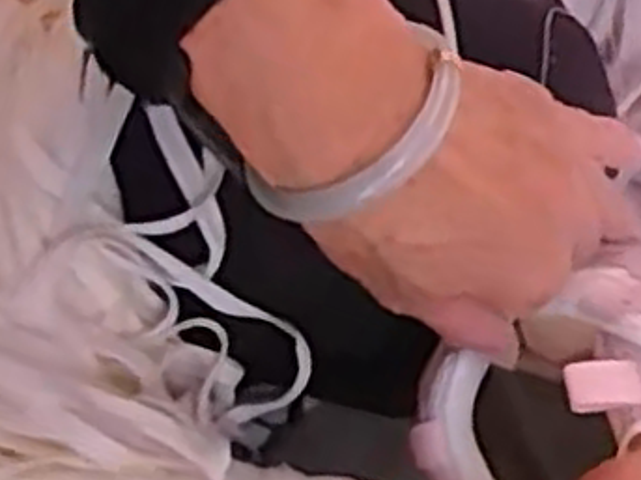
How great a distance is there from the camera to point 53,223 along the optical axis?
0.398m

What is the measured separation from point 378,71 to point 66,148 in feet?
0.409

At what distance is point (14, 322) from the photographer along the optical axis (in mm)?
388

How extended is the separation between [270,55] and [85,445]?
0.438 feet

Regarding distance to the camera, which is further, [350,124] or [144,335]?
[144,335]

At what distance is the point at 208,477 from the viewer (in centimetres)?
38.0

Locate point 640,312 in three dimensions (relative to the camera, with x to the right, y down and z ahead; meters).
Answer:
(0.103, 0.023, 0.381)

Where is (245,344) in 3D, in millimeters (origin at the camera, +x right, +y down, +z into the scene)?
(-25, 36, 424)

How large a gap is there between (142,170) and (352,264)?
0.275 feet

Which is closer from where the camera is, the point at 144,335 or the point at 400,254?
the point at 400,254

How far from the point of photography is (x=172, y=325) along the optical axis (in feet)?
1.342

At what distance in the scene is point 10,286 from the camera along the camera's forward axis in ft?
1.292

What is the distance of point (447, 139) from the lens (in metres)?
0.326

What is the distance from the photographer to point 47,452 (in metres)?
0.366

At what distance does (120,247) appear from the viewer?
400 millimetres

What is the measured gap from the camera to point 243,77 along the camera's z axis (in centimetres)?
31.0

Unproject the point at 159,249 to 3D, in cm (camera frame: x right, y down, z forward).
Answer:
(-5.2, 0.3, 40.5)

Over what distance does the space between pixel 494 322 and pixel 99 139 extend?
14.0 cm

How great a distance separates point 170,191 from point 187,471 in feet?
0.288

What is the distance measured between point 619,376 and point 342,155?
0.408ft
